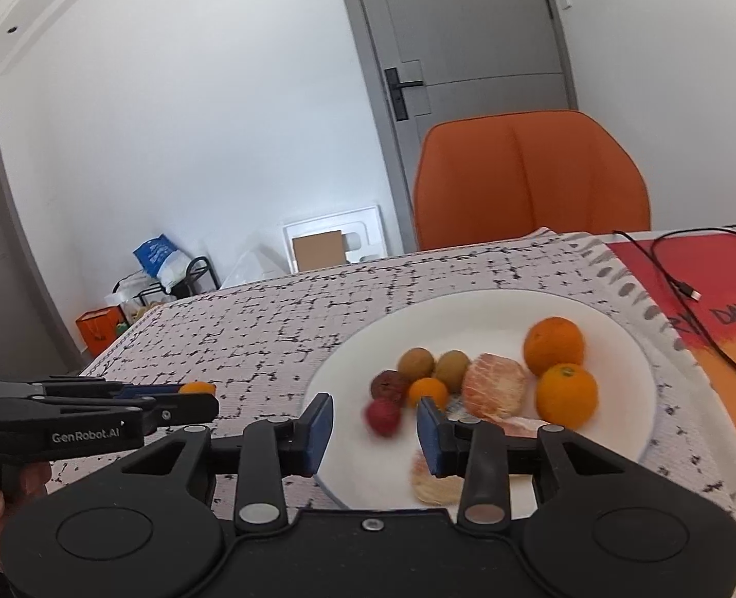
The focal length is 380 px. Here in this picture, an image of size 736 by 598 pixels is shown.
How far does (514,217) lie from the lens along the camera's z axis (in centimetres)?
68.5

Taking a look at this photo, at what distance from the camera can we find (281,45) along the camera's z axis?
1.383 metres

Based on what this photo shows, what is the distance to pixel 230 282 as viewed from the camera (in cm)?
169.7

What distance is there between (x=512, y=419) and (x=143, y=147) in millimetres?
2125

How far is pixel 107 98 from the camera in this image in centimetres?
152.9

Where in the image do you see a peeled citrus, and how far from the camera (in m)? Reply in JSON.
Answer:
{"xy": [494, 386], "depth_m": 0.202}

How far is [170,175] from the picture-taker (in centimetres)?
172.4

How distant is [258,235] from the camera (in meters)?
1.818

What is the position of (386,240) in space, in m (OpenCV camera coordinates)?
(0.084, -0.264, 1.734)

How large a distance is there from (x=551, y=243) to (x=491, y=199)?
28.2cm

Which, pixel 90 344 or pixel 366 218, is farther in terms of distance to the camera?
pixel 90 344

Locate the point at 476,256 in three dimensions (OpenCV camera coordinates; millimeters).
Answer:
(127, -50, 436)

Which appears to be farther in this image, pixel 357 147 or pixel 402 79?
pixel 357 147

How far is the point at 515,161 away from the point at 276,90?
124.7 centimetres

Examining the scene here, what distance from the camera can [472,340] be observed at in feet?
0.889

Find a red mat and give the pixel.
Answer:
(712, 291)

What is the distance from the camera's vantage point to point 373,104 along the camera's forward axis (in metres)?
1.460

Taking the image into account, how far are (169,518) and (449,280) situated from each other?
1.174 feet
